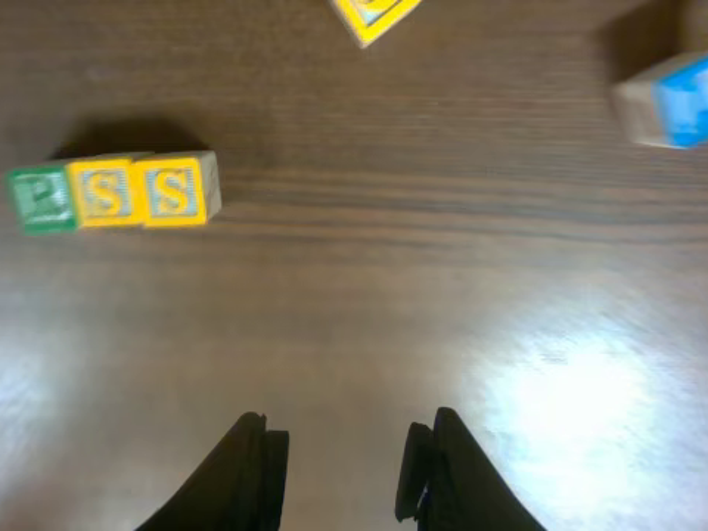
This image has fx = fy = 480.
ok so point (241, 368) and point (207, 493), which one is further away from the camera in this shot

point (241, 368)

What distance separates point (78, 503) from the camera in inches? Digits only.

12.3

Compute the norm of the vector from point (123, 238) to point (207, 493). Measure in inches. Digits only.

8.7

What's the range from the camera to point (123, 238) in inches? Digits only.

9.8

